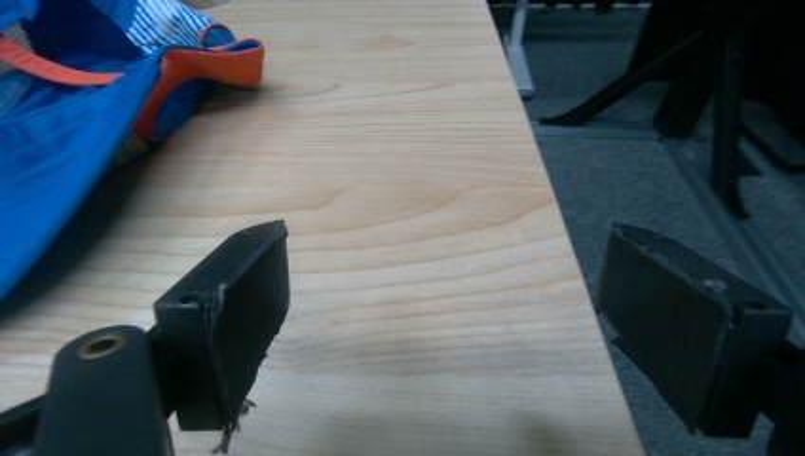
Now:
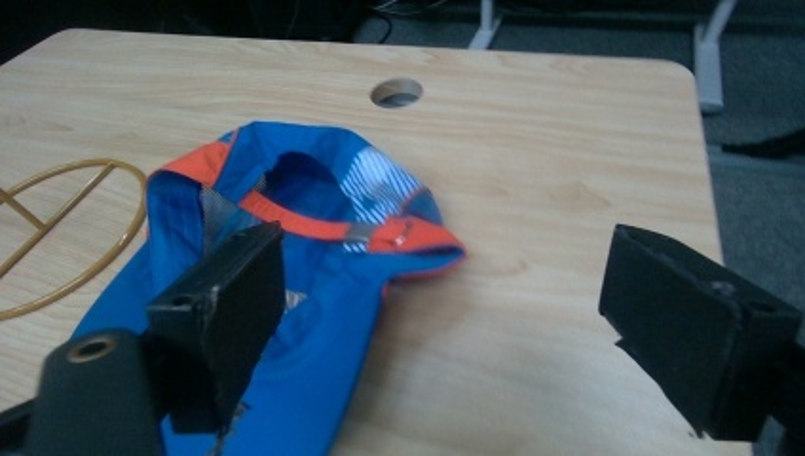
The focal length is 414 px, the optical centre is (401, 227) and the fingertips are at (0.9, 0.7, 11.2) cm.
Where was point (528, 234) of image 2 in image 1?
[340, 68]
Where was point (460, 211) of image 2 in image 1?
[272, 63]
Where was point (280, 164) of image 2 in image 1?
[41, 12]
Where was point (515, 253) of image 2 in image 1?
[327, 79]
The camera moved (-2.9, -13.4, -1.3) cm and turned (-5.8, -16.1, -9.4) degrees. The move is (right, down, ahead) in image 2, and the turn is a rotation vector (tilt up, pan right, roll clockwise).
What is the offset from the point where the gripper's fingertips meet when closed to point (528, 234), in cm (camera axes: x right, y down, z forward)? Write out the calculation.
Same point in image 1: (340, 68)
Lens distortion: small
With the camera's turn undone = (340, 68) rotated by (5.8, 16.1, 9.4) degrees = (489, 18)
Parallax in y = 18 − 234 = -216 px
Pixels from centre = 18 − 227 = -209 px
Depth = (focal length × move down − pixels from centre × move ahead) / parallax = (414 × (-13.4) − (-209) × (-1.3)) / (-216) = (-5547.6 − 271.7) / (-216) = -5819.3 / (-216) = 26.9 cm
Right of the camera = (x − centre x) × depth / focal length = (528 − 401) × 26.9 / 414 = 8.3 cm
Down from the camera = (y − centre y) × depth / focal length = (234 − 227) × 26.9 / 414 = 0.5 cm
Offset = (right, down, depth) − fingertips = (8.3, 0.5, 26.9) − (0.9, 0.7, 11.2) = (7.4, -0.2, 15.7) cm
Between the fingers? no
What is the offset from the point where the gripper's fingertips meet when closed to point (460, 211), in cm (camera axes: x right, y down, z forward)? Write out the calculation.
Same point in image 1: (272, 63)
Lens distortion: small
With the camera's turn undone = (272, 63) rotated by (5.8, 16.1, 9.4) degrees = (421, 10)
Parallax in y = 10 − 211 = -201 px
Pixels from centre = 10 − 227 = -217 px
Depth = (focal length × move down − pixels from centre × move ahead) / parallax = (414 × (-13.4) − (-217) × (-1.3)) / (-201) = (-5547.6 − 282.1) / (-201) = -5829.7 / (-201) = 29.0 cm
Right of the camera = (x − centre x) × depth / focal length = (460 − 401) × 29.0 / 414 = 4.1 cm
Down from the camera = (y − centre y) × depth / focal length = (211 − 227) × 29.0 / 414 = -1.1 cm
Offset = (right, down, depth) − fingertips = (4.1, -1.1, 29.0) − (0.9, 0.7, 11.2) = (3.2, -1.8, 17.8) cm
Between the fingers? no
